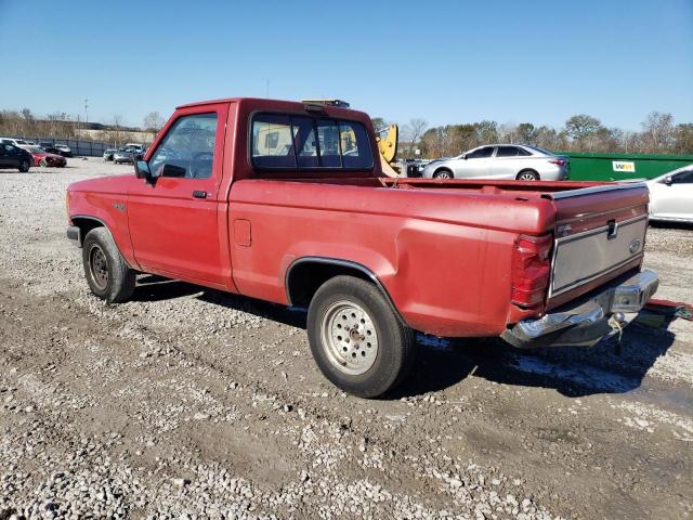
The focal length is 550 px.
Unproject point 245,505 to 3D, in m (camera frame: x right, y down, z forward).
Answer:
(-0.48, 1.16, 2.60)

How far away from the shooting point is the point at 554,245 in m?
2.89

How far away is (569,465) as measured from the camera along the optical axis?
2.94 metres

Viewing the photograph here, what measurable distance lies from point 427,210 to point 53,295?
4796 millimetres

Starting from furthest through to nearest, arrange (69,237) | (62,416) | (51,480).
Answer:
(69,237)
(62,416)
(51,480)

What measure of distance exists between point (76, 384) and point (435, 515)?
2.69m

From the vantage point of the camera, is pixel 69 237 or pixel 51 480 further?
pixel 69 237

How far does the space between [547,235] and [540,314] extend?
0.44 metres

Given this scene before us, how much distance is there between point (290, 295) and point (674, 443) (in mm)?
2529

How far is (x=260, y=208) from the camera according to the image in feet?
12.8

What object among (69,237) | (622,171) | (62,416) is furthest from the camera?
(622,171)

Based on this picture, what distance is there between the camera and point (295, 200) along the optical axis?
12.1 ft

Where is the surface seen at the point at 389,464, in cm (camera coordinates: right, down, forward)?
(23, 110, 295)

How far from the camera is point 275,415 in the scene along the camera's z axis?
3.46 meters

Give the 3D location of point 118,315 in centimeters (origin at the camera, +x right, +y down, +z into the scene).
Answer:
(-224, 55, 538)

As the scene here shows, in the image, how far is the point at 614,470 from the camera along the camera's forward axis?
2.89m

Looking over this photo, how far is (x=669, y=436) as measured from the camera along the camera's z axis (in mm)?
3223

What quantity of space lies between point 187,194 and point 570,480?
11.0ft

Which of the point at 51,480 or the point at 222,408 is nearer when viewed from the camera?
the point at 51,480

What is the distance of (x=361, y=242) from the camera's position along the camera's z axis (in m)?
3.36

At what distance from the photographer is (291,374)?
4.08 m

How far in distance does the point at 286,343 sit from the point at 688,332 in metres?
3.63

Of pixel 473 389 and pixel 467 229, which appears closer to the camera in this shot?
pixel 467 229
